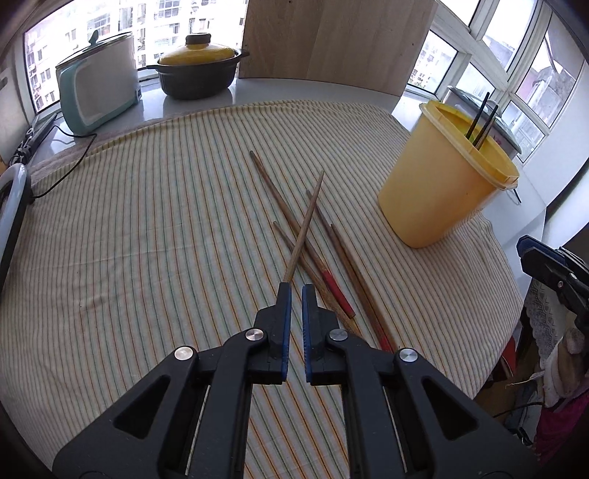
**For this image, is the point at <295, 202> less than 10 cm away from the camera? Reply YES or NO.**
NO

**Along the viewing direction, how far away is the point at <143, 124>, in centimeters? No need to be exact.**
27 cm

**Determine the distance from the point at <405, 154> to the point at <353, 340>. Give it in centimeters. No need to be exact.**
20 cm

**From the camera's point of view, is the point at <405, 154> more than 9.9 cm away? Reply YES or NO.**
YES

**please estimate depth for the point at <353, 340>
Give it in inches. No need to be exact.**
3 in

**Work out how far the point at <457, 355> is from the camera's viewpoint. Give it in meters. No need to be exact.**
0.18 m

